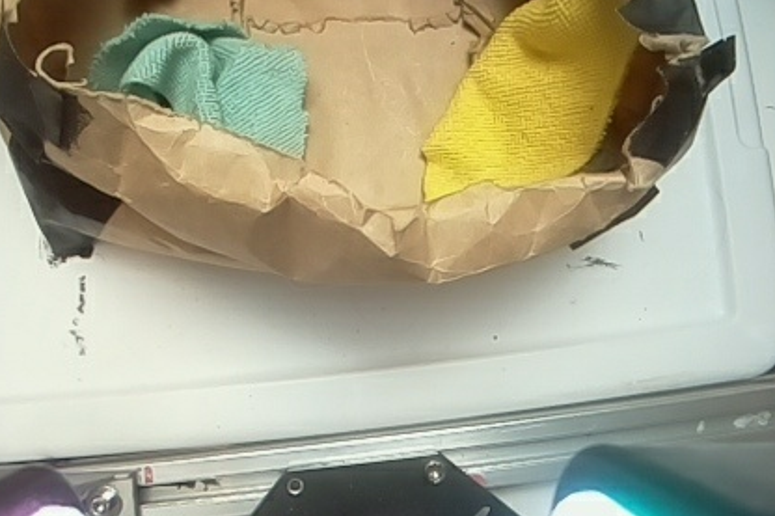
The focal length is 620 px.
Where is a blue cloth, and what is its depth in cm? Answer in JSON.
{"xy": [213, 71], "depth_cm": 25.3}
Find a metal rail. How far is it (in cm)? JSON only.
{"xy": [485, 455], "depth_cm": 27.4}
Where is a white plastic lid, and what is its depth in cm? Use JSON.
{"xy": [297, 354], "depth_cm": 27.7}
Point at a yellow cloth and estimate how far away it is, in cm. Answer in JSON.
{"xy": [546, 15], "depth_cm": 22.5}
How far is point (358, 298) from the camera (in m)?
0.28
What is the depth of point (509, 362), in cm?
27.5
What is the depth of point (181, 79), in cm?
24.7
